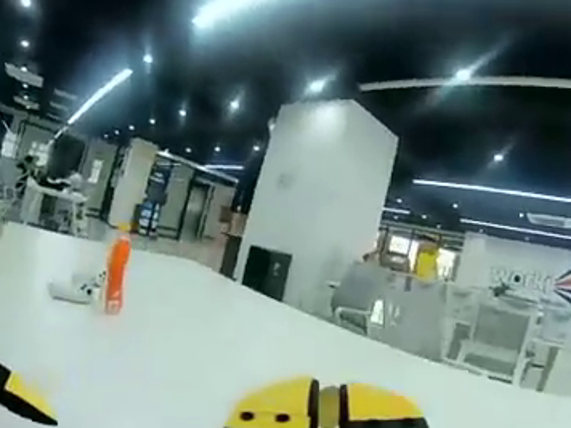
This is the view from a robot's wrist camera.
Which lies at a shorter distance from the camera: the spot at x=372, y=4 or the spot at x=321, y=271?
The spot at x=372, y=4.
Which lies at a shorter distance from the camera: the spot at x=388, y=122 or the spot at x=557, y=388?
The spot at x=557, y=388.
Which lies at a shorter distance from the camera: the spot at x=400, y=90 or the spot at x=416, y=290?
The spot at x=416, y=290.
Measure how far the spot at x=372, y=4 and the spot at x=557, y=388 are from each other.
It's about 3.13 meters.
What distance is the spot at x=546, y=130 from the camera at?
It's about 2.77 meters away.
